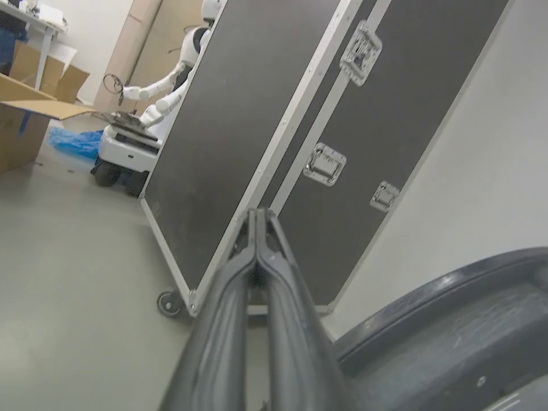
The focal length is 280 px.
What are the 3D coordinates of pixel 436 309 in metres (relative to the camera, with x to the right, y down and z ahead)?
(0.092, 0.059, 0.162)

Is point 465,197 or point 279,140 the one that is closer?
point 279,140

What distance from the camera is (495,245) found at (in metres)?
0.923

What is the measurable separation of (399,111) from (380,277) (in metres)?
0.677

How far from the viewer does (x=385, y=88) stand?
84.3cm

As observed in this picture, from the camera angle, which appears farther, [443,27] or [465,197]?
[465,197]

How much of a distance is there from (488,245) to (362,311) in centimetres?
54.8

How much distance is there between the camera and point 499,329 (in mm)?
159

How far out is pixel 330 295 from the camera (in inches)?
49.49

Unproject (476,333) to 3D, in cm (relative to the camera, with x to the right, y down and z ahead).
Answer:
(11.3, 7.2, 15.8)

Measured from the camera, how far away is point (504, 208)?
923mm

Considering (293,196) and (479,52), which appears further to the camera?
(479,52)

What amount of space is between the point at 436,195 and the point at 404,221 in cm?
15.7

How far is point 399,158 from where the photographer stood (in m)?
1.047

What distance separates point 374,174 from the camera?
3.311 feet

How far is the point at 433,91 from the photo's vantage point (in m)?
0.967

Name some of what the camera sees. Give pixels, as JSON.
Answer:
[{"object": "black flight case", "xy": [240, 114]}]

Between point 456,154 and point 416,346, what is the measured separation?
3.702 ft
